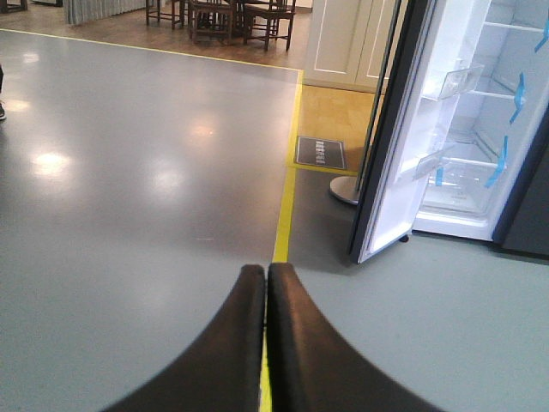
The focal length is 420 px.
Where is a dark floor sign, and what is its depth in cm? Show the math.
Position in the image: (315, 152)
Edges: (297, 149), (343, 155)
Size in pixels = √((343 - 297)² + (155 - 149)²) = 46 px
True size ≈ 27.6 cm
Depth = focal length × true size / size in pixels = 420 × 27.6 / 46 = 252.0 cm
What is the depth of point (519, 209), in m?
1.654
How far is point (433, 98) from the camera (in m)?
1.229
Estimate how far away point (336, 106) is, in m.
3.435
